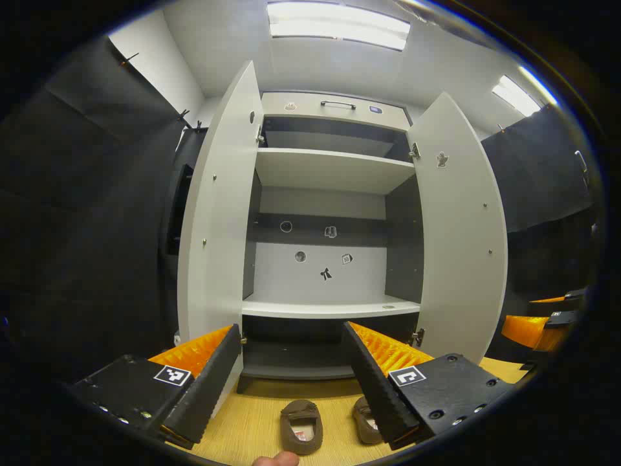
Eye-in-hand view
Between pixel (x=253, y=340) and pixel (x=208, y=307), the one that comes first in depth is pixel (x=208, y=307).
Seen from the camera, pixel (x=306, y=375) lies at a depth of 39 centimetres.
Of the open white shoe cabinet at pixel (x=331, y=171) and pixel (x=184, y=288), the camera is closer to pixel (x=184, y=288).
